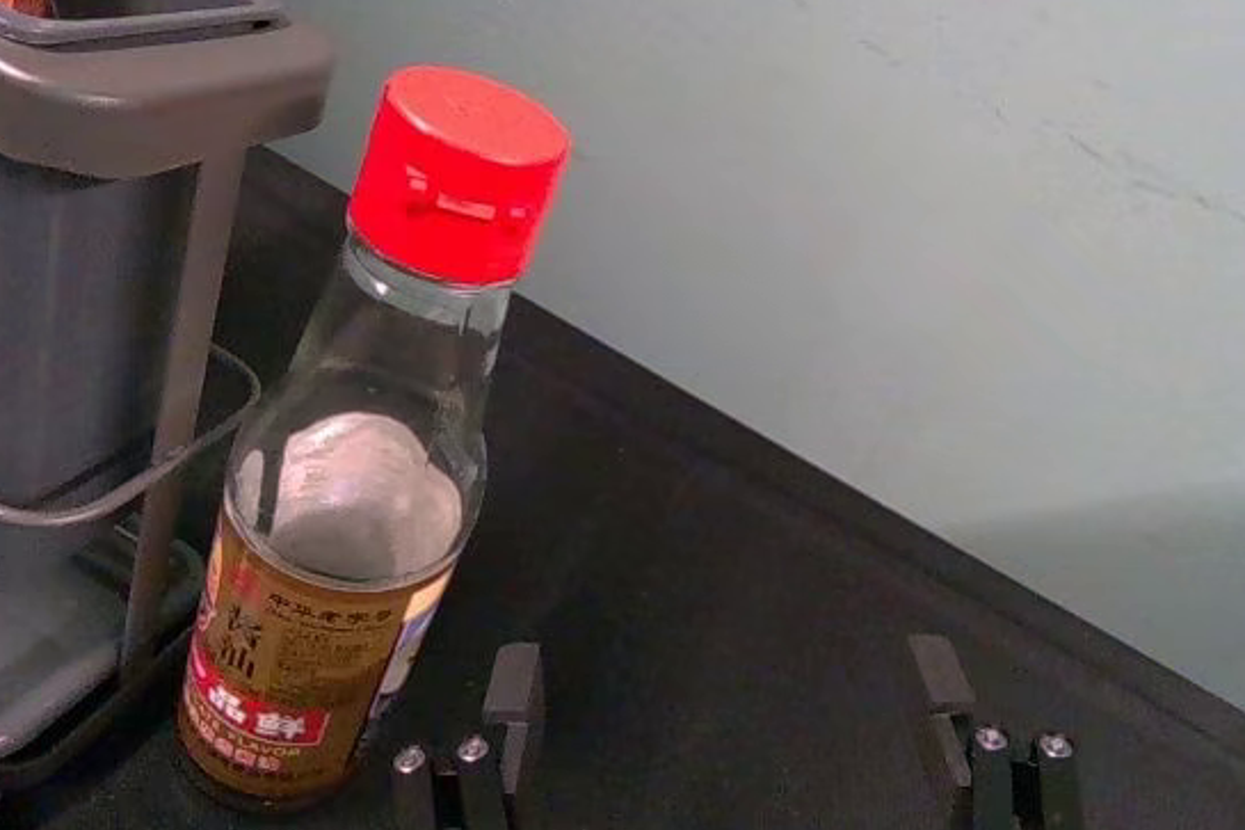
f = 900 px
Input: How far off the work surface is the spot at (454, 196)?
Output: 19.0 centimetres.
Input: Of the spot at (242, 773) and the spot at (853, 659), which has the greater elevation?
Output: The spot at (242, 773).
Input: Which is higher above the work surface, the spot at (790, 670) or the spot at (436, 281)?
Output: The spot at (436, 281).
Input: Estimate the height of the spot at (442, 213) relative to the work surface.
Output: 18.6 centimetres.
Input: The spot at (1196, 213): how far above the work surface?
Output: 10.5 centimetres.
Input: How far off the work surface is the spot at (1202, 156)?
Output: 13.4 centimetres.
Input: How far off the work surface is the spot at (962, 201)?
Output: 2.0 centimetres.
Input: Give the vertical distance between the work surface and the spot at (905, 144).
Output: 2.8 centimetres.
